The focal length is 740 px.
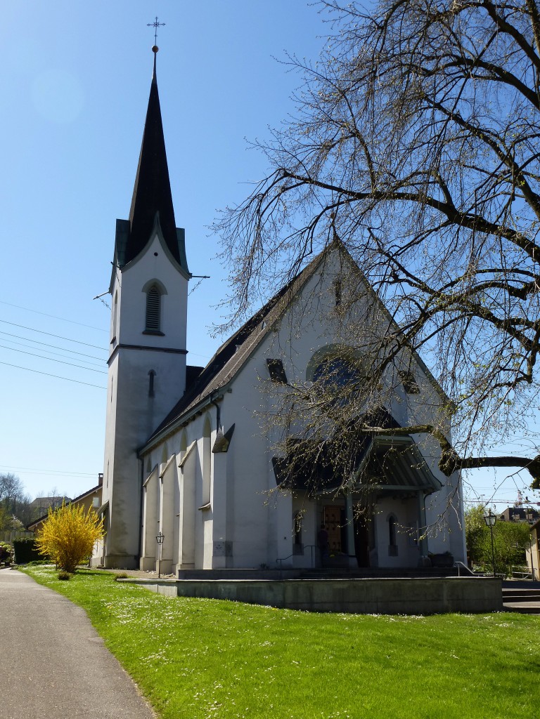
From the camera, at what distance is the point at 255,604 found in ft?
54.7

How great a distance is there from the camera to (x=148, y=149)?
42500 mm

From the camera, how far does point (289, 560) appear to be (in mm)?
23500

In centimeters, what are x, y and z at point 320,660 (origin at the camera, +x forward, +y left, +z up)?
(984, -68, -400)

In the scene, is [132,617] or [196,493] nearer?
[132,617]

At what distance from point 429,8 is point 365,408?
5.17 m

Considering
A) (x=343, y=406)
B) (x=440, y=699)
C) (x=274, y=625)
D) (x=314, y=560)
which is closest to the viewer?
(x=440, y=699)

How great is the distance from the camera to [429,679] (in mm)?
9141

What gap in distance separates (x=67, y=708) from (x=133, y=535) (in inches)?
1179

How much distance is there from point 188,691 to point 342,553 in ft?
54.5

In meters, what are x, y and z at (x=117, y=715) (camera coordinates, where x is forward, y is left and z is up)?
(7.99, 1.65, -3.84)

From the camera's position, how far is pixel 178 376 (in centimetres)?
3894

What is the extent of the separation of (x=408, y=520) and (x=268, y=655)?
16.4m

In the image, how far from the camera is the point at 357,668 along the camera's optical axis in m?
9.50

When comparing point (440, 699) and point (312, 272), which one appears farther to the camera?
point (312, 272)

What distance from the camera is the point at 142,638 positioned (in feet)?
39.1

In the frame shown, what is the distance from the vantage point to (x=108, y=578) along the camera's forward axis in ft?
86.5

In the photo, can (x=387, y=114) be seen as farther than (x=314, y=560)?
No

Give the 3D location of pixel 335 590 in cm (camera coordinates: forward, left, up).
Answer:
(1741, -154, -543)

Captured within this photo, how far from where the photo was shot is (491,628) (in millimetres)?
14516

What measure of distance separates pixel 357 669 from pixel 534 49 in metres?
8.01

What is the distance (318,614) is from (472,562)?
1274 inches

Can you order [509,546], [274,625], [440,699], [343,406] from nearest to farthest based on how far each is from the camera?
[440,699], [343,406], [274,625], [509,546]
